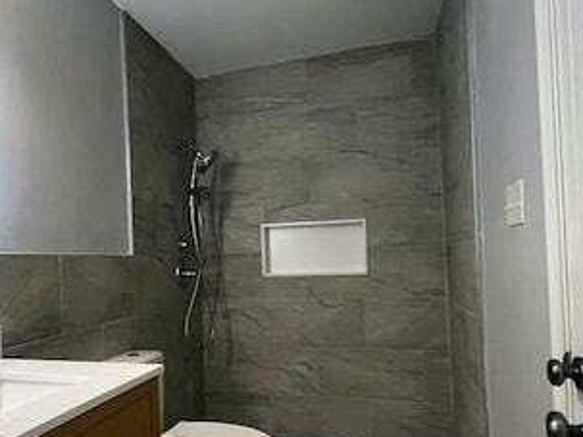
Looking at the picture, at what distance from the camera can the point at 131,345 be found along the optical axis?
2.13 metres

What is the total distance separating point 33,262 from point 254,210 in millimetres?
1696

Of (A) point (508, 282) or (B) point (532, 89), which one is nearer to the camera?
(B) point (532, 89)

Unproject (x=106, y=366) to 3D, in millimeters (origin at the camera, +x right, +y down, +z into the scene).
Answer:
(-470, 377, 1203)

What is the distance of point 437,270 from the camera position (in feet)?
9.68

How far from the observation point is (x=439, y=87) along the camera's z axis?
2932 millimetres

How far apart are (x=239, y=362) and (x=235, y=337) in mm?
151

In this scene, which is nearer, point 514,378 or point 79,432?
point 79,432

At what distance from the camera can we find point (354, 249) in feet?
10.2

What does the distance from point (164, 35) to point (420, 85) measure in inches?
54.6

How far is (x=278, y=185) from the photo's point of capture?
3.11 metres

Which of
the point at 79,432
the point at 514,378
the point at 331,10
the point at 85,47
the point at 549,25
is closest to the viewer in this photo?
the point at 79,432

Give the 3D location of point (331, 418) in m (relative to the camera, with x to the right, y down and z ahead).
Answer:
(0.20, 1.15, 2.94)

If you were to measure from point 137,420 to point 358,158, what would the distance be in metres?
2.22

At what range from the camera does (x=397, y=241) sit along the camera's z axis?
2.99 m

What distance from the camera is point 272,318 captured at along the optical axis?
306 centimetres

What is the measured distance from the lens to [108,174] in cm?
209

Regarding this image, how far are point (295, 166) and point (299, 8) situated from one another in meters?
0.88

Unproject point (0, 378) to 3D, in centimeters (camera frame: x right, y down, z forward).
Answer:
(-73, 40, 114)

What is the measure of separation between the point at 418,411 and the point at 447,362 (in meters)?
0.30

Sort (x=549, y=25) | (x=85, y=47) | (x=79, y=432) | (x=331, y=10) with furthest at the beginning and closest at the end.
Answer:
(x=331, y=10), (x=85, y=47), (x=549, y=25), (x=79, y=432)

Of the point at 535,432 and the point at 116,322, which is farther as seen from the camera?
the point at 116,322

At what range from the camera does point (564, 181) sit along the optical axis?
1131 millimetres
